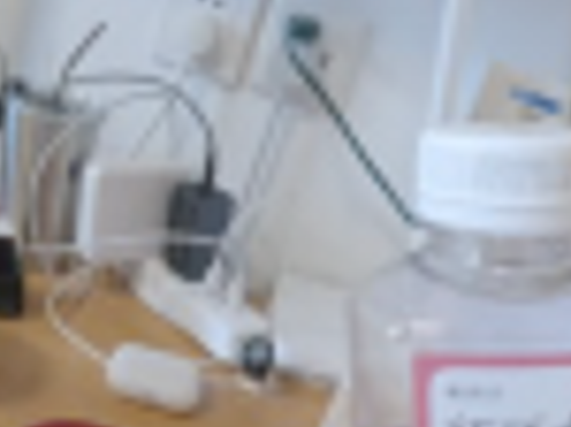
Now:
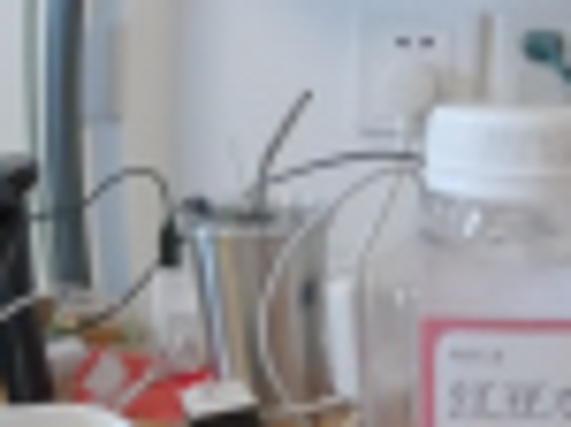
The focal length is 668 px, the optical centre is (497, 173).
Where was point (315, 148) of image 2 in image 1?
[111, 64]
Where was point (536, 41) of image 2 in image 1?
[300, 22]
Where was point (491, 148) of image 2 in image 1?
moved
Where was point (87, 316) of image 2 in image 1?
out of view
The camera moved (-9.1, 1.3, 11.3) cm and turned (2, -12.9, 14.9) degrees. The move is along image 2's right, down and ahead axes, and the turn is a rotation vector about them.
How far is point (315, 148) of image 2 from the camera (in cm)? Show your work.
Same point in image 1: (111, 64)
Lens distortion: too large to triangulate
Depth by eye: about 45.3 cm
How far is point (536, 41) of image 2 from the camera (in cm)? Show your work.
Same point in image 1: (300, 22)
Lens distortion: too large to triangulate
Depth by eye: about 42.1 cm
